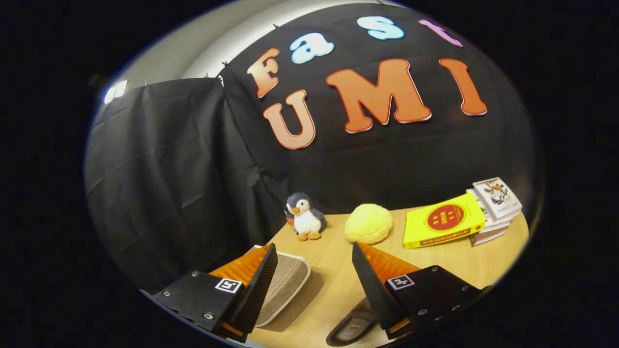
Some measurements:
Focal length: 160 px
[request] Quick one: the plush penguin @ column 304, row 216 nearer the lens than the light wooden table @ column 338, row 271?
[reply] no
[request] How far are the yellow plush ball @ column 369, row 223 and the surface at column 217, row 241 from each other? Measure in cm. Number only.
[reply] 91.5
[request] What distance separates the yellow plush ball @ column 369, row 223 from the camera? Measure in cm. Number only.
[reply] 47.2
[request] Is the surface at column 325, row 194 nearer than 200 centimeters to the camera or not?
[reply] yes
